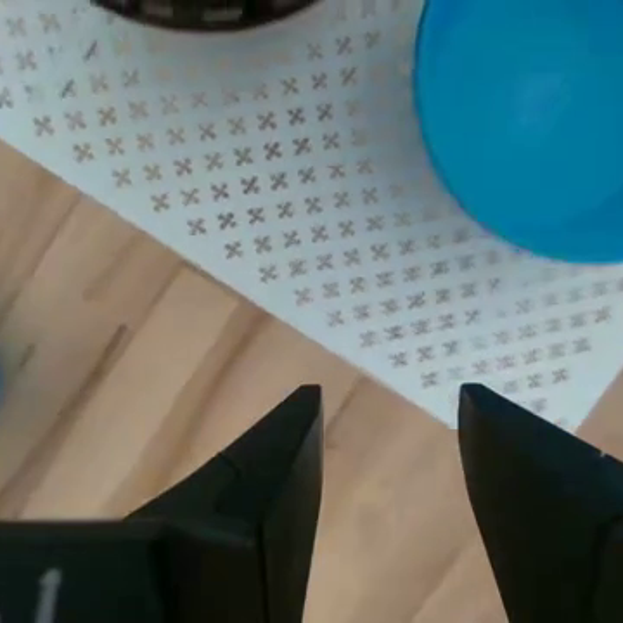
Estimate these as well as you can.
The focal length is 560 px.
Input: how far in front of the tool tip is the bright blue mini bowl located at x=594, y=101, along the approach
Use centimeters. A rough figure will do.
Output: 13
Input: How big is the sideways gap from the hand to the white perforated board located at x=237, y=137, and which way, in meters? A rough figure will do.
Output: left 0.05
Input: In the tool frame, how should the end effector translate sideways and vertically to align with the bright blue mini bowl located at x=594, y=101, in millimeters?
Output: right 85 / up 60
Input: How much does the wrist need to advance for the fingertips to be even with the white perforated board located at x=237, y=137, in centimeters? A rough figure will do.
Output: 13
